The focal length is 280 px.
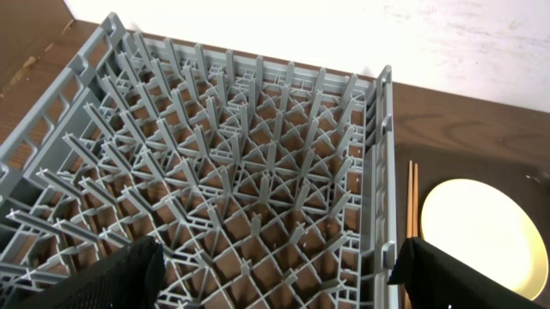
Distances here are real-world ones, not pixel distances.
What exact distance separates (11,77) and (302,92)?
54.1cm

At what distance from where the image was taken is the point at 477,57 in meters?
0.506

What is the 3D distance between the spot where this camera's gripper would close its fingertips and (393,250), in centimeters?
26.7

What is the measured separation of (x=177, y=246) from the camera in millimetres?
383

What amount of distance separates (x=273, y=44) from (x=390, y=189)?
0.373 m

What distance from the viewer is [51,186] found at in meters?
0.404

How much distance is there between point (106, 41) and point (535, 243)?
76.3 centimetres

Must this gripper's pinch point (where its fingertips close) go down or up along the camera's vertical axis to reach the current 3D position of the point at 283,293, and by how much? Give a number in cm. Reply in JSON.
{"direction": "down", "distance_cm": 14.5}

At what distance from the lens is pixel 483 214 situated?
1.472 feet

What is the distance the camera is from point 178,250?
375mm

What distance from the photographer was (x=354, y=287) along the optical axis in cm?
36.9

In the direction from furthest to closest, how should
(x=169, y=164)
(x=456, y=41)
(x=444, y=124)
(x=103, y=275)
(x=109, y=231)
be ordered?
(x=444, y=124) → (x=456, y=41) → (x=169, y=164) → (x=109, y=231) → (x=103, y=275)

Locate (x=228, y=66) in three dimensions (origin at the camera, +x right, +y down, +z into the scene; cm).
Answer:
(-9.2, -16.7, 52.4)

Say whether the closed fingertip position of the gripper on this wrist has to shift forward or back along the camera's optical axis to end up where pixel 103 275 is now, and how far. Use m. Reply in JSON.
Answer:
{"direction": "back", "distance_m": 0.029}

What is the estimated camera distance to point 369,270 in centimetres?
36.4

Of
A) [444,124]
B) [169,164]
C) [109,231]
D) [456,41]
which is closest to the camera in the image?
[109,231]

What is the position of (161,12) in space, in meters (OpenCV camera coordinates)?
(-0.228, -0.283, 0.548)

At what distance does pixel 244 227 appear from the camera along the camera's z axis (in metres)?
0.402

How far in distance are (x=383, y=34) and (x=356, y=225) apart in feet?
1.130

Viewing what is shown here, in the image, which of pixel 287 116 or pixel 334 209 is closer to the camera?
pixel 334 209

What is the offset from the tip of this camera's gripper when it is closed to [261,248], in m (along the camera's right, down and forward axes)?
(-0.021, 0.096, 0.293)

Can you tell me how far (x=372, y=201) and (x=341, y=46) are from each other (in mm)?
311

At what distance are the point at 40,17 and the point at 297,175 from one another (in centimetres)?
58.3

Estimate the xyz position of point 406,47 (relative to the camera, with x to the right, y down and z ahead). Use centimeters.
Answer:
(24.1, -20.1, 51.8)

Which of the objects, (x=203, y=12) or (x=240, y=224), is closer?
(x=240, y=224)

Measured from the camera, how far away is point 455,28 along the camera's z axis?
0.471m

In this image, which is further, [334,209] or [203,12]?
[203,12]
